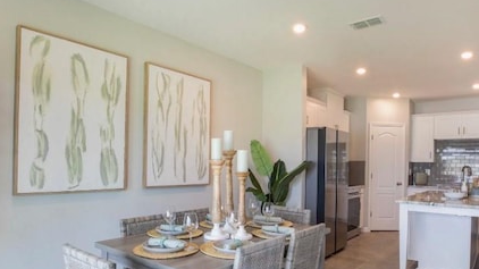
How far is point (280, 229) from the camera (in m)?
2.530
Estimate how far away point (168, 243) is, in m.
2.082
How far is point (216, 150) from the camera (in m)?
2.398
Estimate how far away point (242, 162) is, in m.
2.514
